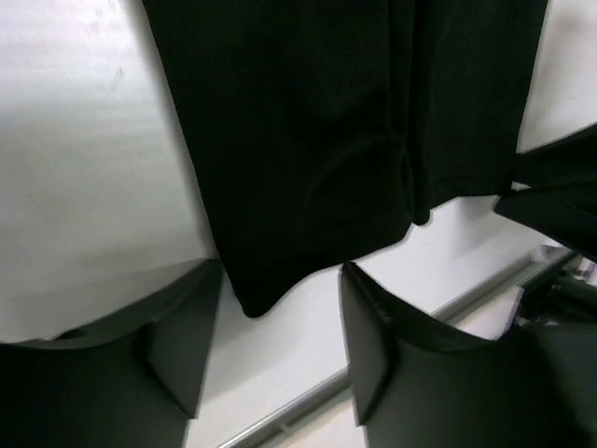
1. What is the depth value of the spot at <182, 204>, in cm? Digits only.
12.8
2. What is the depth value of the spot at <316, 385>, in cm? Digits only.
23.4
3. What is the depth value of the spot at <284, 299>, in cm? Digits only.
18.0
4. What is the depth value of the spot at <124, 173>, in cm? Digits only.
11.3
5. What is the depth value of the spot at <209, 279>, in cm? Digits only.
13.3
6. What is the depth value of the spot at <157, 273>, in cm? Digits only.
13.3
